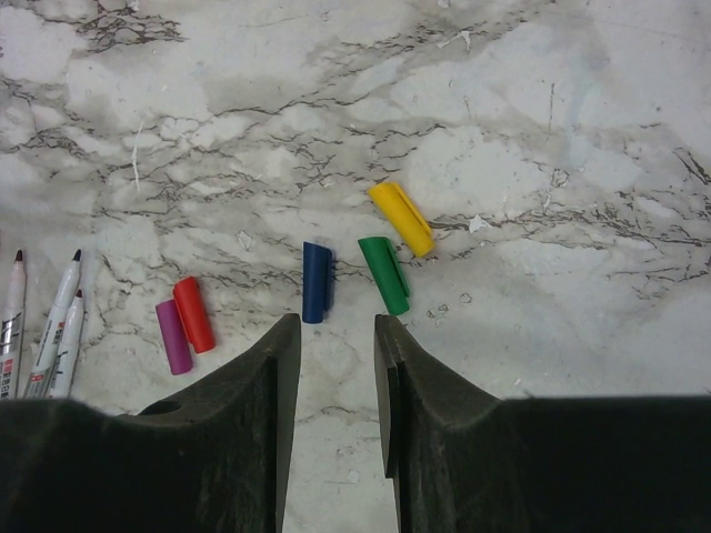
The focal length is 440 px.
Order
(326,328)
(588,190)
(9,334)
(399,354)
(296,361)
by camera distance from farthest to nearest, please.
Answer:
(9,334) > (326,328) > (588,190) > (296,361) > (399,354)

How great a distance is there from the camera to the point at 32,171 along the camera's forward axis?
0.264 m

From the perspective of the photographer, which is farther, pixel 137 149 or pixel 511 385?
pixel 137 149

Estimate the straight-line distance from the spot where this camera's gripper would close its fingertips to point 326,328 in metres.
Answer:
0.085

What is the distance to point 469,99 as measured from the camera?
0.211 m

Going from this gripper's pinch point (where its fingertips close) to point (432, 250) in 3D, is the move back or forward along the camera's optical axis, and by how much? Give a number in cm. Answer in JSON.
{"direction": "forward", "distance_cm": 7.0}

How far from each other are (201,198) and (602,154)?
20.5 centimetres

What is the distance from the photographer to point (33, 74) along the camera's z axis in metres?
0.259

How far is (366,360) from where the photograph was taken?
0.754 ft

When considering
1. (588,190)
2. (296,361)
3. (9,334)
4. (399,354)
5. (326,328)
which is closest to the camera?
(399,354)

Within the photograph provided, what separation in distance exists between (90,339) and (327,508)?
0.172 meters

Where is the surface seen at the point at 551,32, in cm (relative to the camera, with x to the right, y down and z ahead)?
(9.1, -11.0, 20.2)

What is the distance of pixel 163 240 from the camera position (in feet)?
0.816

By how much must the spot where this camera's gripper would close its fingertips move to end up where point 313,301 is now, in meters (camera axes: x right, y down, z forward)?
(-0.015, -0.002, 0.074)

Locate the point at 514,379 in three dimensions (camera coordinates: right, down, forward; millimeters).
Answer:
(78, 55, 215)

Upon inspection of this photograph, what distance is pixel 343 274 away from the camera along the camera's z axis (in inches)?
9.02

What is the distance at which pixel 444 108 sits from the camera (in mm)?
214

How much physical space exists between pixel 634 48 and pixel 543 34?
40 millimetres

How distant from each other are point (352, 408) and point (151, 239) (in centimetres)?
14.8

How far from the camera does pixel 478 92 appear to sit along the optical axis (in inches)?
8.27

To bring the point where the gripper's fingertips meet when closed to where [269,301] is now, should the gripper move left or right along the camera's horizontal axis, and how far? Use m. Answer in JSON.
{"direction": "left", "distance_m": 0.041}

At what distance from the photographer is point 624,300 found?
20.3 centimetres

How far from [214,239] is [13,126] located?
0.150 meters

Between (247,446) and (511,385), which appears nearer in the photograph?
(247,446)

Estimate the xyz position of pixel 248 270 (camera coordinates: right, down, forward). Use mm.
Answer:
(-60, 1, 240)

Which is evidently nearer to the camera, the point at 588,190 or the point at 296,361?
the point at 296,361

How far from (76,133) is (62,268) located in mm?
81
